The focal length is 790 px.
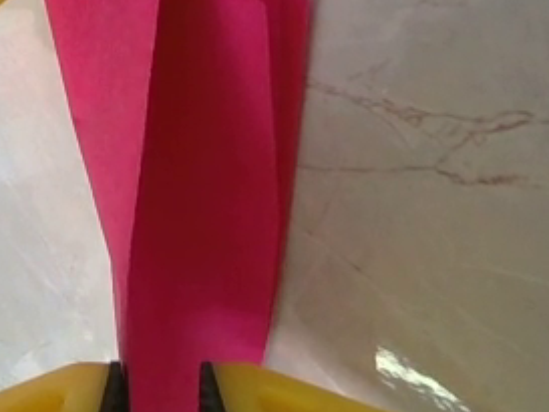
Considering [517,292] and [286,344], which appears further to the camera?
[286,344]

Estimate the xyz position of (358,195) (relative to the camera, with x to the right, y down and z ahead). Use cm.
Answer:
(0.9, -0.1, 8.7)

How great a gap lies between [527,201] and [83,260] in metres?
0.08

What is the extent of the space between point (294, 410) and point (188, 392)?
0.117 ft

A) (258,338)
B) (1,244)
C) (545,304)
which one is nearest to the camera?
(545,304)

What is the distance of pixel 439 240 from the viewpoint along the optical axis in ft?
0.27

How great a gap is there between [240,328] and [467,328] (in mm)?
30

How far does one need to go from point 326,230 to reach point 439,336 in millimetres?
16

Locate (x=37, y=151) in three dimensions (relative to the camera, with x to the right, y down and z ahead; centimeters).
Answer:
(-3.8, -0.9, 12.4)

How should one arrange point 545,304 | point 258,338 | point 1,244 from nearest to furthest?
point 545,304, point 258,338, point 1,244

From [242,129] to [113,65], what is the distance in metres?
0.02

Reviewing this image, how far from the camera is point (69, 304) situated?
5.57 inches

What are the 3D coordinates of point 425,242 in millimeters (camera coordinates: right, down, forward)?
(15, 3, 84)

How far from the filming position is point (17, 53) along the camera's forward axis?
0.12m

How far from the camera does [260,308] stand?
10.2 cm

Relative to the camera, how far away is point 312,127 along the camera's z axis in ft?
0.28

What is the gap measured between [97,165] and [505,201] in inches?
2.13

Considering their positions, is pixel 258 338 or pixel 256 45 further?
pixel 258 338

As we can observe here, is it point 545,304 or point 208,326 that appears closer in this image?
point 545,304

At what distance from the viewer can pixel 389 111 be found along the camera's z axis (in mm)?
79

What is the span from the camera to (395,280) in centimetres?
9.0

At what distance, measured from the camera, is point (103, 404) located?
0.08 metres

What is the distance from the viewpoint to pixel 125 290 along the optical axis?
0.11 m
